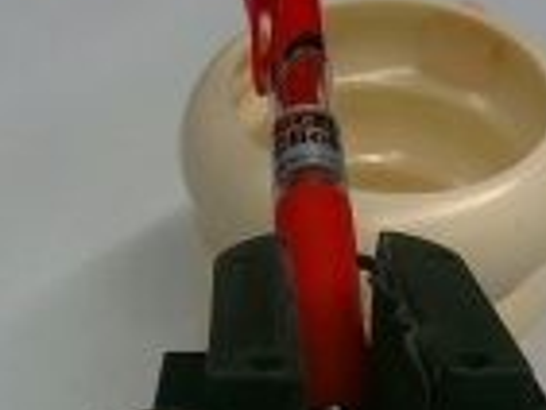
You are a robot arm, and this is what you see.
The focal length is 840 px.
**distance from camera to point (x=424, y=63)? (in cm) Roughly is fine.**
25

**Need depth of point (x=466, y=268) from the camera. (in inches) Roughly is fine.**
4

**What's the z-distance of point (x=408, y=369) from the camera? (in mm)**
82

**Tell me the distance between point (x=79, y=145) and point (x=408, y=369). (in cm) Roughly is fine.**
28

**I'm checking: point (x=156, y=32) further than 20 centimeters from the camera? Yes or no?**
yes

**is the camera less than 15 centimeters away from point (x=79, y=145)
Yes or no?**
no

